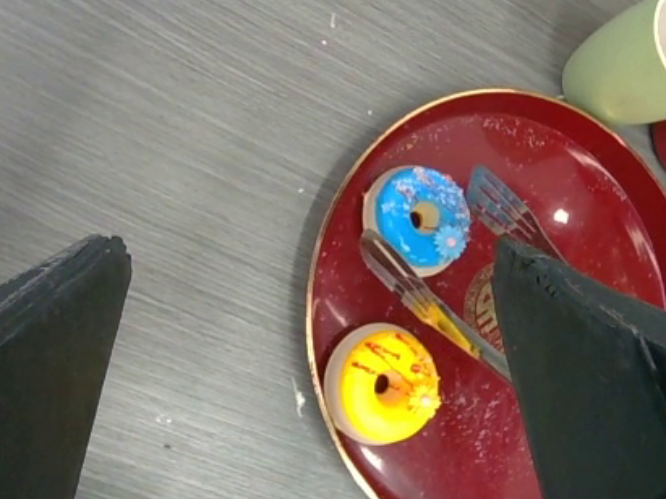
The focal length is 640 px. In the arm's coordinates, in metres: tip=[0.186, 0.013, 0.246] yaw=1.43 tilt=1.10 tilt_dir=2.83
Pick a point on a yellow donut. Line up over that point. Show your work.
Yellow donut: pixel (381, 378)
Spot straight below the gripper: (185, 287)
Offset right in the picture: about 0.118 m
Offset up in the picture: about -0.054 m
Picture right, in the arm's axes = (cos(yaw), sin(yaw)) = (cos(1.43), sin(1.43)) = (0.140, 0.990)
Picture up, in the arm's axes = (-sin(yaw), cos(yaw)) = (-0.990, 0.140)
Move = offset right * picture right + offset up * picture up = 0.118 * (0.140, 0.990) + (-0.054) * (-0.990, 0.140) = (0.070, 0.109) m
New position = tip + move = (0.186, 0.013) + (0.070, 0.109) = (0.256, 0.122) m
Length of the move = sqrt(0.070^2 + 0.109^2) = 0.130 m
Already lined up (within 0.02 m)? 0.130 >= 0.02, so no
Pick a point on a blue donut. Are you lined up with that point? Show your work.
Blue donut: pixel (418, 195)
Spot straight below the gripper: (185, 287)
Offset right in the picture: about 0.135 m
Offset up in the picture: about 0.054 m
Picture right, in the arm's axes = (cos(yaw), sin(yaw)) = (cos(1.43), sin(1.43)) = (0.140, 0.990)
Picture up, in the arm's axes = (-sin(yaw), cos(yaw)) = (-0.990, 0.140)
Move = offset right * picture right + offset up * picture up = 0.135 * (0.140, 0.990) + 0.054 * (-0.990, 0.140) = (-0.035, 0.141) m
New position = tip + move = (0.186, 0.013) + (-0.035, 0.141) = (0.151, 0.154) m
Length of the move = sqrt((-0.035)^2 + 0.141^2) = 0.145 m
Lined up (within 0.02 m)? 0.145 >= 0.02, so no
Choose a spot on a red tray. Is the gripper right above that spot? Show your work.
Red tray: pixel (457, 483)
Spot straight below the gripper: (185, 287)
Offset right in the picture: about 0.173 m
Offset up in the picture: about -0.121 m
Picture right, in the arm's axes = (cos(yaw), sin(yaw)) = (cos(1.43), sin(1.43)) = (0.140, 0.990)
Picture up, in the arm's axes = (-sin(yaw), cos(yaw)) = (-0.990, 0.140)
Move = offset right * picture right + offset up * picture up = 0.173 * (0.140, 0.990) + (-0.121) * (-0.990, 0.140) = (0.144, 0.154) m
New position = tip + move = (0.186, 0.013) + (0.144, 0.154) = (0.330, 0.167) m
Length of the move = sqrt(0.144^2 + 0.154^2) = 0.211 m
Lined up (within 0.02 m)? 0.211 >= 0.02, so no
